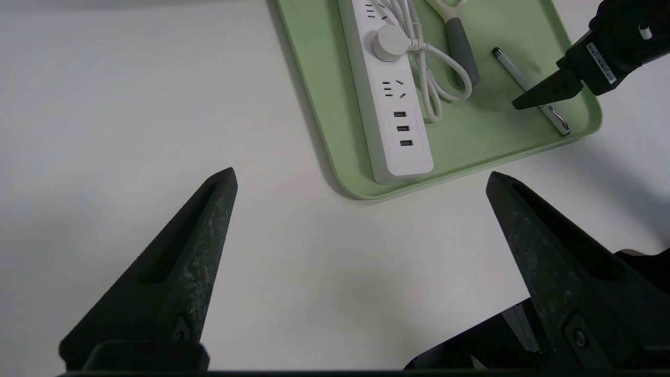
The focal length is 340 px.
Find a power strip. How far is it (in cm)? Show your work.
Position in the image: (399, 147)
Edges: (357, 93), (413, 81)
Span in the image = √((413 - 357)² + (93 - 81)²) = 57 px
Physical span ≈ 5.5 cm
Depth = focal length · physical span / span in the image = 340 · 5.5 / 57 = 32.8 cm
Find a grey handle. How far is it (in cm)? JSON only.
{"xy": [457, 38], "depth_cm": 37.4}
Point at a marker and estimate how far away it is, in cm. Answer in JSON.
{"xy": [520, 76], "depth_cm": 40.6}
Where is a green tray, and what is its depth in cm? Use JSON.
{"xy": [487, 134], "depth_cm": 37.5}
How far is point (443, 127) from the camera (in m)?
0.36
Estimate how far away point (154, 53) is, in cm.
28.6
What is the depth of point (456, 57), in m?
0.37
